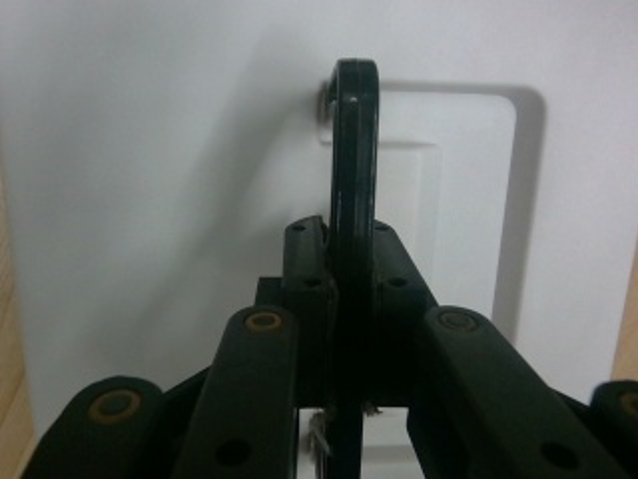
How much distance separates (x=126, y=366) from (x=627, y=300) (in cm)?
20.0

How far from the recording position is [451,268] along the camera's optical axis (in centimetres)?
16.8

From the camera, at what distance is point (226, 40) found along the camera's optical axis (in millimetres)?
124

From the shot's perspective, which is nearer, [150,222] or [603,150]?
[150,222]

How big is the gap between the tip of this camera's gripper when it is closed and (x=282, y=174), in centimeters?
4.3

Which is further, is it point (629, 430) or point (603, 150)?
point (603, 150)

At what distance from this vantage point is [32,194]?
0.438ft

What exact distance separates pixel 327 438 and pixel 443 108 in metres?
0.112

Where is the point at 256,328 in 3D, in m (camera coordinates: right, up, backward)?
(-0.010, -0.015, -0.071)

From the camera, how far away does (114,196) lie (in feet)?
0.426

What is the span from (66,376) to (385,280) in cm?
12.8

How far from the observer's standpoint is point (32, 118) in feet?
0.425

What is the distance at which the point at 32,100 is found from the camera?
0.421ft

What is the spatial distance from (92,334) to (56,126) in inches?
2.74

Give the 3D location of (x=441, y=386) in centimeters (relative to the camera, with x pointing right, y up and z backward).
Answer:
(1.8, -2.2, -6.6)

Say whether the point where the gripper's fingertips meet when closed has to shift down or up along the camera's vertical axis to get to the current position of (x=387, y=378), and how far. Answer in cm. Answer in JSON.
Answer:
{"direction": "down", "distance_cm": 1.8}

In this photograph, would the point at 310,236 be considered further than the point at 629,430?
Yes

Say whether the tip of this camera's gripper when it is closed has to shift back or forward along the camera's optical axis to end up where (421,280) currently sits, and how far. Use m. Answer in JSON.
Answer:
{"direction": "back", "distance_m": 0.031}

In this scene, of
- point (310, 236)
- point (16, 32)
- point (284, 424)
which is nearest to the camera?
point (284, 424)

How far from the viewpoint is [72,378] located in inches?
5.82

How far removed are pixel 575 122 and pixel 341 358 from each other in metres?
0.136

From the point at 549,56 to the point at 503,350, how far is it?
0.427ft

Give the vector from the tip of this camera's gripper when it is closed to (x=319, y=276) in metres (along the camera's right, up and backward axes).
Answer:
(-0.003, 0.000, 0.030)

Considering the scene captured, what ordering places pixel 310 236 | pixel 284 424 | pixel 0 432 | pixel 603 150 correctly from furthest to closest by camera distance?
1. pixel 603 150
2. pixel 0 432
3. pixel 310 236
4. pixel 284 424

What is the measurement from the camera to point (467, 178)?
0.523 ft

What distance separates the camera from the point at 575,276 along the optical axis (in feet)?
0.581

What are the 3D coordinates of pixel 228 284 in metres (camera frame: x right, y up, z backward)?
(-0.032, -0.016, -0.151)
